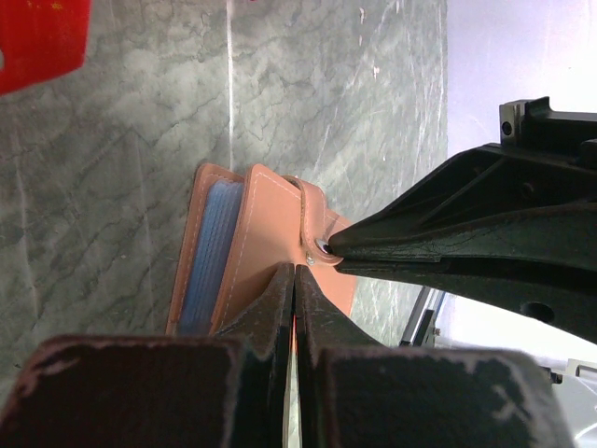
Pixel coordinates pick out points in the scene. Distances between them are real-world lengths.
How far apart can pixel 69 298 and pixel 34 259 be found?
0.01 m

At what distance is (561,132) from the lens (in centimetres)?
14.1

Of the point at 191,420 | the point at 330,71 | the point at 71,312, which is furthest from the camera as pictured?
the point at 330,71

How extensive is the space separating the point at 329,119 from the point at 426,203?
3.27 inches

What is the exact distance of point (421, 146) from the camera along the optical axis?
396 mm

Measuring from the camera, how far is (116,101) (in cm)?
10.5

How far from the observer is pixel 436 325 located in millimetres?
529

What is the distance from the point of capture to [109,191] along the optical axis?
0.11 meters

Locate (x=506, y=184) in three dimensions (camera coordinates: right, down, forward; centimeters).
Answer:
(8.3, -1.7, 14.3)

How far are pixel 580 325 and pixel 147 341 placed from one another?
0.13 m

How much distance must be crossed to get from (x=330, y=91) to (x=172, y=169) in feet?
0.40

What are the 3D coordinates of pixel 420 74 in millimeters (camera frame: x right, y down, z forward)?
(124, -154, 368)

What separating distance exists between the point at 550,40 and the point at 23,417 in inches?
22.77

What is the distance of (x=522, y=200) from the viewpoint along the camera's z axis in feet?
0.46

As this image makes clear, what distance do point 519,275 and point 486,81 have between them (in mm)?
463

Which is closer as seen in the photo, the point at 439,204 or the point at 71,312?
the point at 71,312

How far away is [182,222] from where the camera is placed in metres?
0.13

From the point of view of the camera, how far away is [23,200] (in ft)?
0.29

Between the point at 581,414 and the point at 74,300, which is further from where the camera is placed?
the point at 581,414

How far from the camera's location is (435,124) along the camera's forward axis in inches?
17.39

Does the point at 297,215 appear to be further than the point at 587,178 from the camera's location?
Yes

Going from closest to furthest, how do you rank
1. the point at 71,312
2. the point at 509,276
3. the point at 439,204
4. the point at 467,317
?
the point at 71,312, the point at 509,276, the point at 439,204, the point at 467,317

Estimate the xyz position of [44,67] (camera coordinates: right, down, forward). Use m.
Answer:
(-0.044, -0.027, 0.062)
